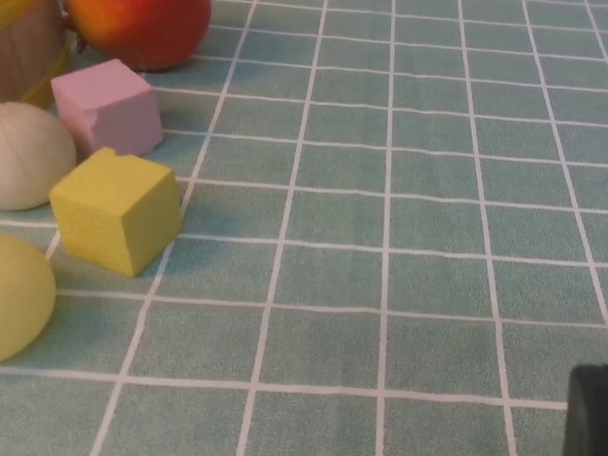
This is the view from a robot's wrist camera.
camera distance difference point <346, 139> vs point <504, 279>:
8.2 centimetres
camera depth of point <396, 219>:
34.0 centimetres
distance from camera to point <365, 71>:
44.5 centimetres
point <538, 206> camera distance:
34.7 centimetres
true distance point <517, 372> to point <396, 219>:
10.1 centimetres
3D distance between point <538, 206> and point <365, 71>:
15.3 centimetres
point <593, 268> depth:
31.3 centimetres
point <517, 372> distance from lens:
27.1 centimetres
